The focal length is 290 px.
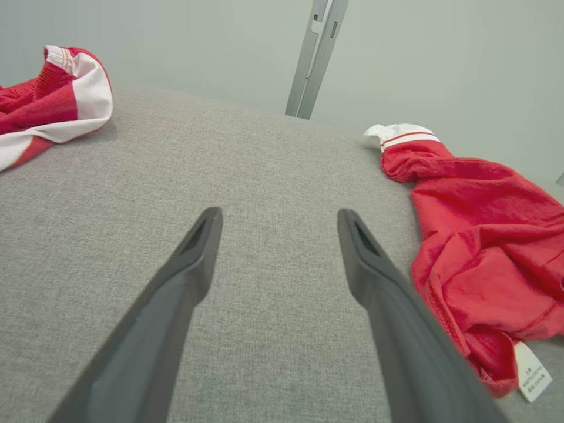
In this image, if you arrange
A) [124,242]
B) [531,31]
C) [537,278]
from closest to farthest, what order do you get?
[124,242]
[537,278]
[531,31]

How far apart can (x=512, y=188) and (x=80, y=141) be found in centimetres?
42.6

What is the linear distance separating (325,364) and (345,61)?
743 millimetres

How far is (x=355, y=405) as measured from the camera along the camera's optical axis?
0.547 ft

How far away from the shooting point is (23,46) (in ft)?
2.057

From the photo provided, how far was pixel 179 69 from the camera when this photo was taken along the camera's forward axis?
70.2cm

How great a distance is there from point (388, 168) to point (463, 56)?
2.060 ft

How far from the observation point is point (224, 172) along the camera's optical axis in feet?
0.920

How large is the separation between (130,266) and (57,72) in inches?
8.40

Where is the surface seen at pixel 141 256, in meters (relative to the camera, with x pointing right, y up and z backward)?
(-0.095, -0.031, -0.192)

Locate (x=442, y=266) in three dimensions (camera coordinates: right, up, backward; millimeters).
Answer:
(123, -42, -223)

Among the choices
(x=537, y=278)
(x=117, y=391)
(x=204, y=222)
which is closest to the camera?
(x=117, y=391)

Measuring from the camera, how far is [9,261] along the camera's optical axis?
0.166 metres

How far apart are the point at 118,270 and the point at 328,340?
0.143 meters

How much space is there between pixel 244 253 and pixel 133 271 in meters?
0.076

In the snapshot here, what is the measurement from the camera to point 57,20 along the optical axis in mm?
607

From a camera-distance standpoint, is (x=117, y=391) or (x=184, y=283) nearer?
(x=117, y=391)

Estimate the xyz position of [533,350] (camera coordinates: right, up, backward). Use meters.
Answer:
(0.195, -0.108, -0.222)

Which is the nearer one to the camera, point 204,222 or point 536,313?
point 204,222

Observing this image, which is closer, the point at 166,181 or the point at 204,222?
the point at 204,222

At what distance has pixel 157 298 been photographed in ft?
0.224

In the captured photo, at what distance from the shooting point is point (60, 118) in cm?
24.2

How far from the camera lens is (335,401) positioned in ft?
0.542
